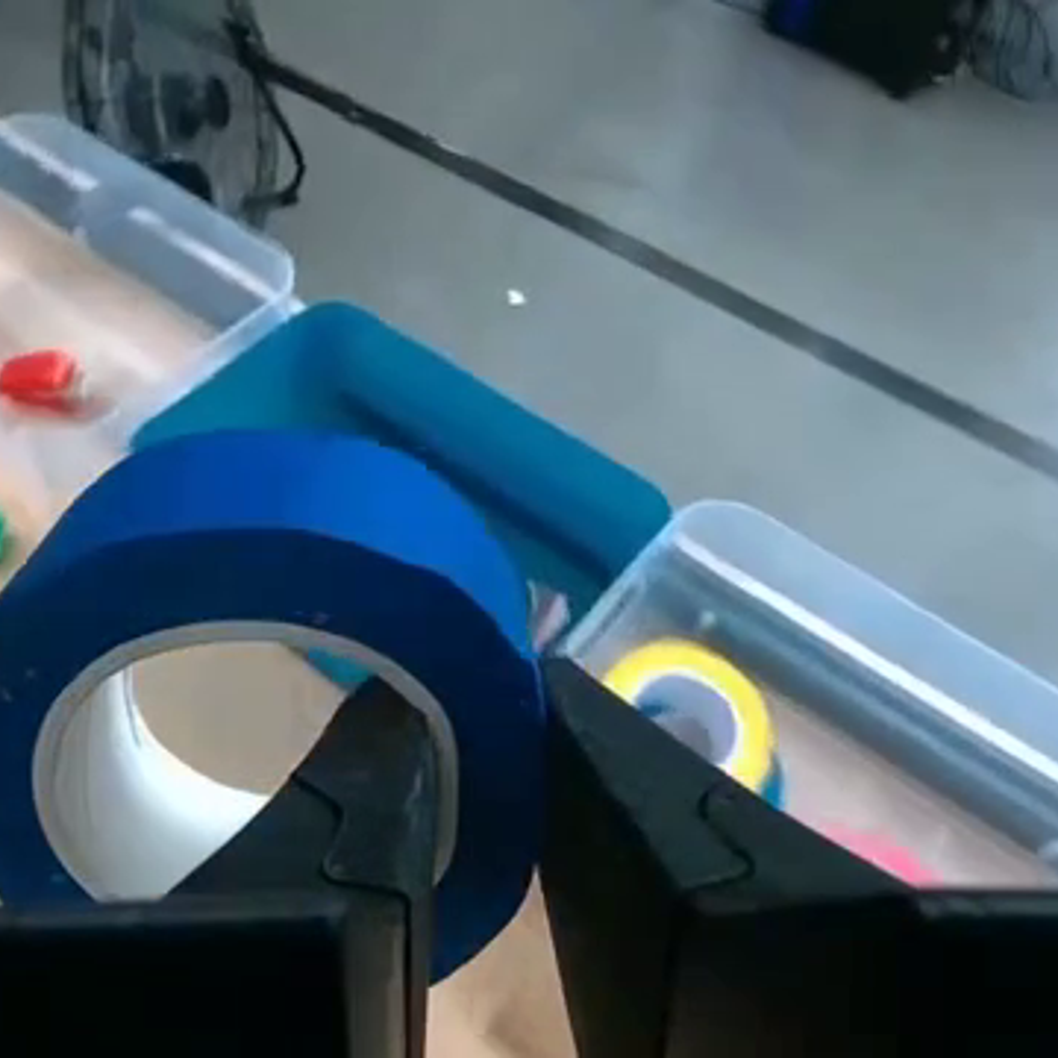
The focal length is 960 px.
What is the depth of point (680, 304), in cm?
185.3
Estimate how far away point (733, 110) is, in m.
2.281
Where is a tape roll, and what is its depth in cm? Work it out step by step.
Position in the image: (683, 686)
Edges: (636, 651), (774, 752)
Size in pixels = sqrt((774 - 636)**2 + (752 - 651)**2) = 171 px
Real size ~ 5.5 cm
Distance = focal length * real size / size in pixels = 960 * 5.5 / 171 = 30.9 cm
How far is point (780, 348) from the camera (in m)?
1.787
